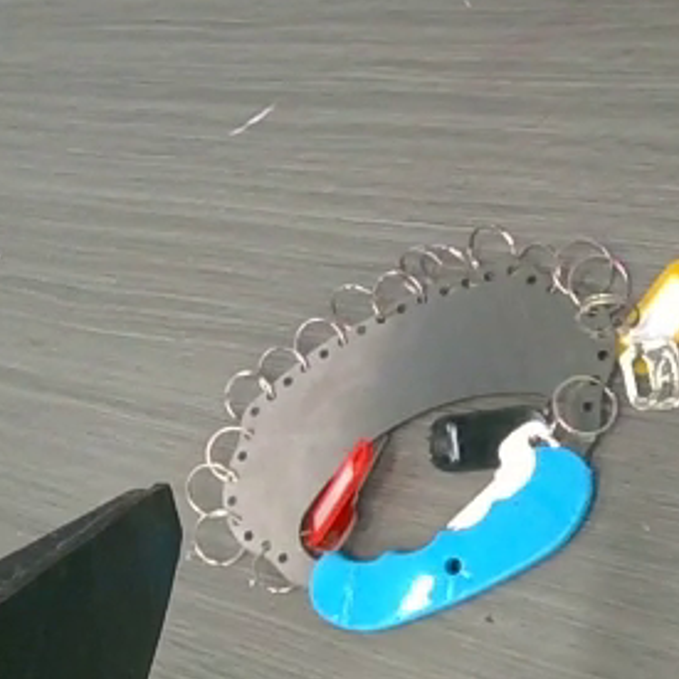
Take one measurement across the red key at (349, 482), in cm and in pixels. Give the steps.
Physical size ≈ 4.8 cm
Opposite edges: (311, 551), (373, 442)
Apparent size = √((373 - 311)² + (551 - 442)²) = 125 px
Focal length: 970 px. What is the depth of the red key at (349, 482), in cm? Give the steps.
Distance = focal length × physical size / apparent size = 970 × 4.8 / 125 = 37.2 cm
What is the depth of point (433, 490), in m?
0.366
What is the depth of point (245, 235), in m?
0.436
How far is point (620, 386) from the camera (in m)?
0.348
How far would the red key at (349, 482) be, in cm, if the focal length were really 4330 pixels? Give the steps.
Distance = focal length × physical size / apparent size = 4330 × 4.8 / 125 = 166.3 cm
